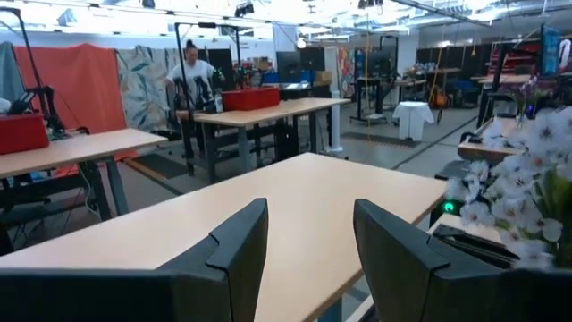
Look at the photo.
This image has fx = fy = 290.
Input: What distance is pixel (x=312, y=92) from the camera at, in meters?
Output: 4.562 meters
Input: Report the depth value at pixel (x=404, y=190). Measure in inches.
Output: 40.7 inches
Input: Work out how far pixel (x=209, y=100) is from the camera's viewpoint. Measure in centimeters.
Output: 340.6 centimeters
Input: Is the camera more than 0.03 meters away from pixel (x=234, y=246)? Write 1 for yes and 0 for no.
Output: 1
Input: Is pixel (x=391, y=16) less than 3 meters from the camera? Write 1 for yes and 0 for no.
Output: 0
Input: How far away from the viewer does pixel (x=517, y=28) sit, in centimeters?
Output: 479.8 centimeters
